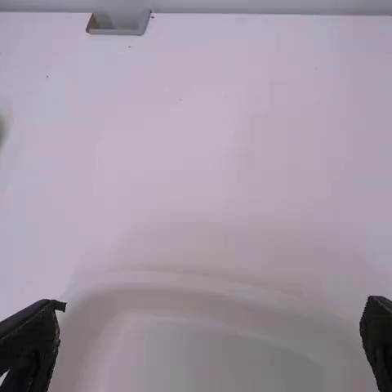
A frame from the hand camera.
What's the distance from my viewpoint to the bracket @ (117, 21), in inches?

13.7 in.

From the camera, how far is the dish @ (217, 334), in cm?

19.9 cm.

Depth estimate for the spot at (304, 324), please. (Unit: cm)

19.0 cm.

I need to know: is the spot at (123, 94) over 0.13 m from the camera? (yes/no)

Yes.

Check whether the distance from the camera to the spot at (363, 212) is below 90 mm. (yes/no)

No.

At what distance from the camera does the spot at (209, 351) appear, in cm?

19.6 cm.

